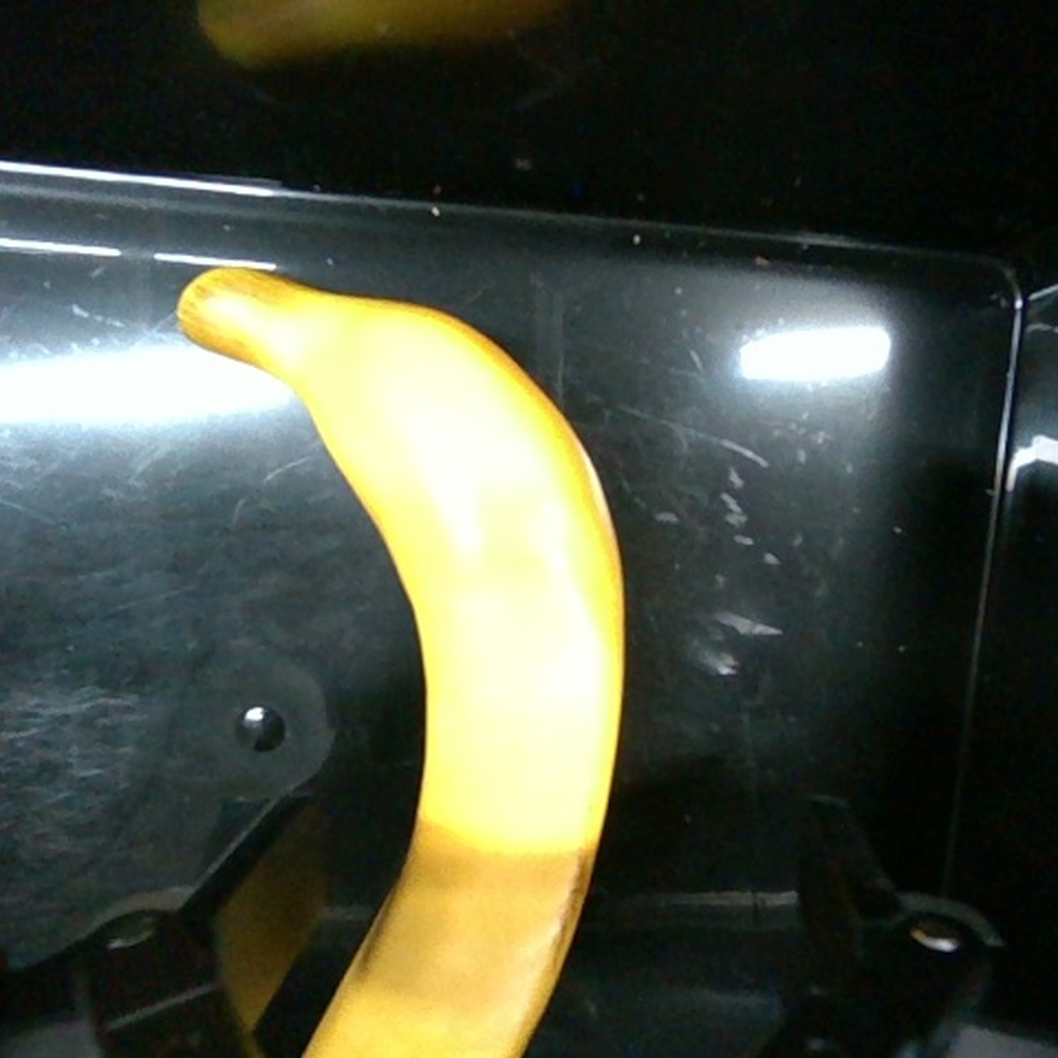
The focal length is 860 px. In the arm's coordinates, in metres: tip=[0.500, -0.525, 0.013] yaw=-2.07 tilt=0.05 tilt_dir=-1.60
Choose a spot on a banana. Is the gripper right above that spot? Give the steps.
Banana: pixel (499, 640)
Going straight down, the gripper lands at: (561, 861)
Gap right in the picture ≈ -0.008 m
Gap up in the picture ≈ 0.048 m
Picture right, in the arm's axes = (cos(yaw), sin(yaw)) = (cos(-2.07), sin(-2.07)) = (-0.479, -0.878)
Picture up, in the arm's axes = (-sin(yaw), cos(yaw)) = (0.878, -0.479)
Move = gap right × picture right + gap up × picture up = -0.008 × (-0.479, -0.878) + 0.048 × (0.878, -0.479) = (0.046, -0.016) m
Target = tip + move = (0.500, -0.525) + (0.046, -0.016) = (0.546, -0.541) m
Distance to move = √(0.046² + (-0.016)²) = 0.049 m
Lined up (within 0.02 m)? 0.049 ≥ 0.02, so no
